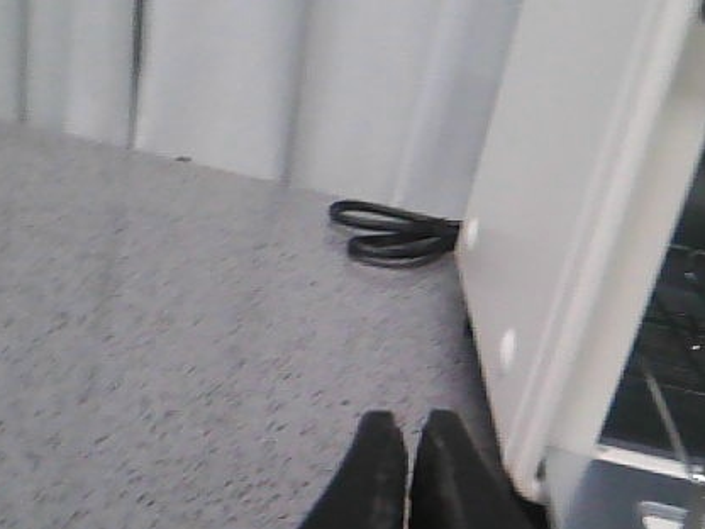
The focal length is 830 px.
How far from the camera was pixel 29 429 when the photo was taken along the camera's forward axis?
0.30 metres

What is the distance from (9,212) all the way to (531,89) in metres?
0.28

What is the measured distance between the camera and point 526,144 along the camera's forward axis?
339mm

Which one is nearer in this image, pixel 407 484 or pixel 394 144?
pixel 407 484

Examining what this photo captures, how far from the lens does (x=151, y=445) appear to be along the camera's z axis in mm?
304

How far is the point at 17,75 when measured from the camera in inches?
23.35

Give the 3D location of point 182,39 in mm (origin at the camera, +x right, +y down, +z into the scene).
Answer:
(-114, -152, 571)

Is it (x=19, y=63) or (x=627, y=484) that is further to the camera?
(x=19, y=63)

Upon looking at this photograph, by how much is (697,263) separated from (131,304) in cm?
28.5

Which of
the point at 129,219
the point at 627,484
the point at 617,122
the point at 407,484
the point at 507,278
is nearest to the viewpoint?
the point at 407,484

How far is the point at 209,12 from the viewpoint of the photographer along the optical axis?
22.14 inches

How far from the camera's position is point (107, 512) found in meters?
0.27

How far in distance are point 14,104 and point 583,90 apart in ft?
1.50

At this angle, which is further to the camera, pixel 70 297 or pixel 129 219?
pixel 129 219

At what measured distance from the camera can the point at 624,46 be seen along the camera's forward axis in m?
0.23

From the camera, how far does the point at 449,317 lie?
45.3 cm

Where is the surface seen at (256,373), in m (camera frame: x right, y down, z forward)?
(-0.040, 0.046, 0.360)

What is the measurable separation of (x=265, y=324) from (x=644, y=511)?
20.4 centimetres

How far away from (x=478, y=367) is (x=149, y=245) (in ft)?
0.62

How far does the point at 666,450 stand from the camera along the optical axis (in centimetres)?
28.4

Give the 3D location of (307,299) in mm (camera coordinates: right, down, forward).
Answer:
(-23, 18, 438)

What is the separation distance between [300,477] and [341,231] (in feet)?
0.84

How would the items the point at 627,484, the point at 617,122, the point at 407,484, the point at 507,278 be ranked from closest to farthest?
the point at 407,484 → the point at 617,122 → the point at 627,484 → the point at 507,278
